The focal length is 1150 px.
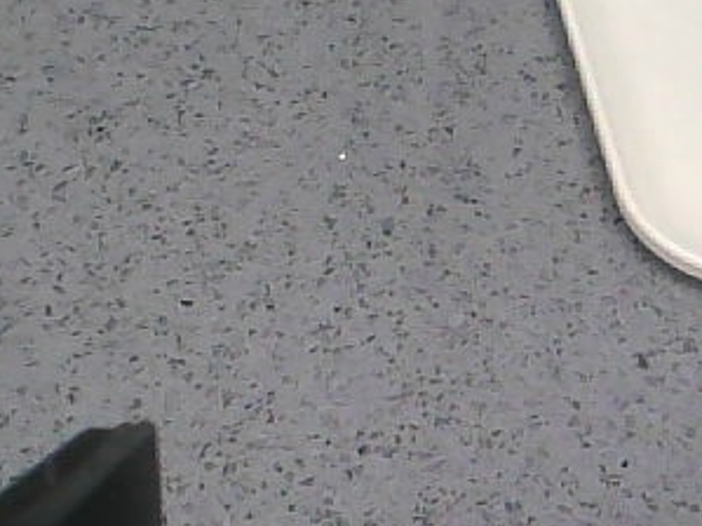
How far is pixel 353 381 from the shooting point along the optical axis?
28.4cm

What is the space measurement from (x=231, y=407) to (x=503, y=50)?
0.137 m

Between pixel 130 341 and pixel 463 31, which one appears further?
pixel 463 31

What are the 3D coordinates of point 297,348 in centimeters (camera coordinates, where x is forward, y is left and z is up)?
(28.9, 1.3, -2.1)

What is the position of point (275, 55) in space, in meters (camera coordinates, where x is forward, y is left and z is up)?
(0.342, 0.022, 0.061)

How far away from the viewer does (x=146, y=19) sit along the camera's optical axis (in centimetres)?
35.0

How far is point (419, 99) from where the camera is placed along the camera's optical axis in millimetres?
332

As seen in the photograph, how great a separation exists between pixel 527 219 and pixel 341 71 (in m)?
0.074

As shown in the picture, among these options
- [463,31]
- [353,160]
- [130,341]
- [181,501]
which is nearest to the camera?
[181,501]

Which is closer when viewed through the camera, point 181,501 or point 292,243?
point 181,501

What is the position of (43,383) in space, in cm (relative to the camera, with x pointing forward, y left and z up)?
(28.6, 7.3, -2.9)

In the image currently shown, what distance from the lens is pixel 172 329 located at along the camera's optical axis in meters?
0.293

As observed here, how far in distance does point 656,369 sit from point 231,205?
0.120 meters

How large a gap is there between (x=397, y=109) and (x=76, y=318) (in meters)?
0.105

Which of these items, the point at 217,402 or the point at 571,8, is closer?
the point at 217,402

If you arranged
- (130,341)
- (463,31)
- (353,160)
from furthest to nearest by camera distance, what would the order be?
(463,31), (353,160), (130,341)

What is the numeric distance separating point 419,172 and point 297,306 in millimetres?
53

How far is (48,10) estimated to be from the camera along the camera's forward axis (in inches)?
13.89

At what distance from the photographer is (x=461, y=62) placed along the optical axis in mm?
339

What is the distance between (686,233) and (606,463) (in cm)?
7.0

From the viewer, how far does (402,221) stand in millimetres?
309

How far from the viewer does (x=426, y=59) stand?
339 mm

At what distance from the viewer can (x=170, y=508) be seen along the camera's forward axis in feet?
0.879
